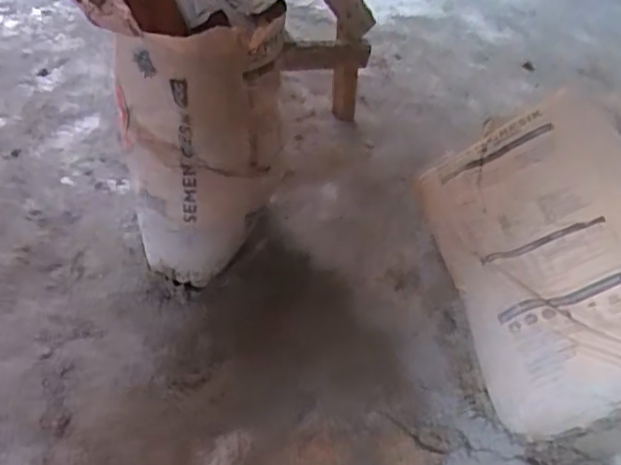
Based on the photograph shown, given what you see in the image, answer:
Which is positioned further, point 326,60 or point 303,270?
point 326,60

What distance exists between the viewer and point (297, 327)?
4.115 feet

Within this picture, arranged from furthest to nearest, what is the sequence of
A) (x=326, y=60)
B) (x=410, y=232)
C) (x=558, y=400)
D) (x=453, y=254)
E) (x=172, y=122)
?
1. (x=326, y=60)
2. (x=410, y=232)
3. (x=453, y=254)
4. (x=172, y=122)
5. (x=558, y=400)

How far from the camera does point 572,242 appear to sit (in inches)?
44.24

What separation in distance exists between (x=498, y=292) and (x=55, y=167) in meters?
1.021

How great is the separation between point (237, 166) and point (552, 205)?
1.785 feet

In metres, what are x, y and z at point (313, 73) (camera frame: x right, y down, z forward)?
(0.008, -0.390, 1.652)

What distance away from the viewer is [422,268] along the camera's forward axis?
1.386 meters

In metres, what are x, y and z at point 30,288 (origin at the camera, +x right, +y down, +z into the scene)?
(-0.528, 0.105, 1.259)

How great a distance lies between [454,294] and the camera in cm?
134.1

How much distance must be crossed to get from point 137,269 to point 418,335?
0.553 m

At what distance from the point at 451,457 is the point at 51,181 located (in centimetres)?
103.2

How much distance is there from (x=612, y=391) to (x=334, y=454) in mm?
423

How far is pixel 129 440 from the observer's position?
104.7 centimetres

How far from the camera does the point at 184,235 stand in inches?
49.02

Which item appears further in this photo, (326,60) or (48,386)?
(326,60)

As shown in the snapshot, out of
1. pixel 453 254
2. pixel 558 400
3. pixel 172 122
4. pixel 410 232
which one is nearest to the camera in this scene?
pixel 558 400

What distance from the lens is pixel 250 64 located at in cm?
107.2

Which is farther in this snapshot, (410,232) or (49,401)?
(410,232)

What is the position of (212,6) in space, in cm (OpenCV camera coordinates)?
(-15.7, -36.3, 107.4)

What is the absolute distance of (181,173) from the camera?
1.199m

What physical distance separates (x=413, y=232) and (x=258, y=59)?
54.8 centimetres

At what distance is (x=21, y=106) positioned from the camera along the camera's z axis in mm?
1711
